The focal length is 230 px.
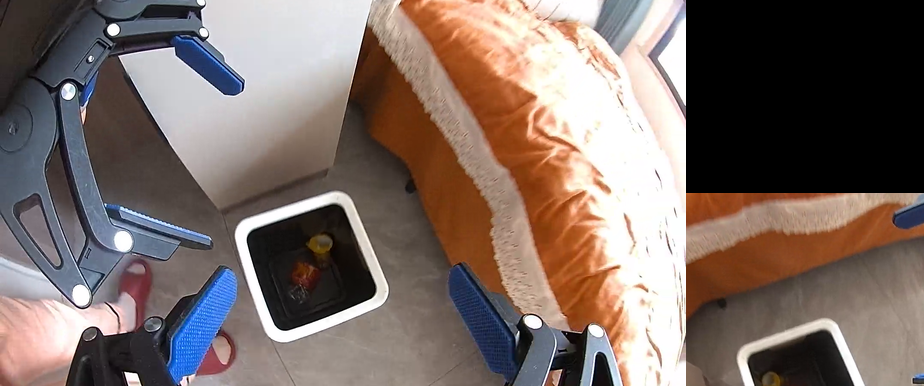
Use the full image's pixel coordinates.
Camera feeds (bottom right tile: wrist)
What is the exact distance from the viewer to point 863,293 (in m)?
0.844

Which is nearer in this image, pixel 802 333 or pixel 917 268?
pixel 802 333

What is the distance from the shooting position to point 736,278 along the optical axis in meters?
0.601

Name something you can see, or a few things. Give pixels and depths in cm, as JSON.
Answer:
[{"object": "orange cover", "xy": [724, 204], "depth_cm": 38.8}]

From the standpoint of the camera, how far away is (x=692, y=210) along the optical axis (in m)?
0.367

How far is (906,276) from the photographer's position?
904 millimetres

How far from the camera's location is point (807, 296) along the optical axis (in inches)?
32.54

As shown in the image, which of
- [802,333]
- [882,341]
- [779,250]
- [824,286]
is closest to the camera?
[802,333]

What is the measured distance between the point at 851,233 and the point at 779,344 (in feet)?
1.271

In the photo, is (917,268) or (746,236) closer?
(746,236)

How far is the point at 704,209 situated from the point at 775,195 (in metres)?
0.135

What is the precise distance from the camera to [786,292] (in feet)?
2.736

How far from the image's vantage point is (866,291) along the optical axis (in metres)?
0.851

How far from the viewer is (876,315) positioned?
31.40 inches

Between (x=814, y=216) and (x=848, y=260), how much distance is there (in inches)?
18.76

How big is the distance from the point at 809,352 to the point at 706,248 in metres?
0.366

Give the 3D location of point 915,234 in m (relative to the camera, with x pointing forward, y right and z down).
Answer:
(0.826, 0.437, -0.238)

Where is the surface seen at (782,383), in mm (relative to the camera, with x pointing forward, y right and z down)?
(618, -66, 271)
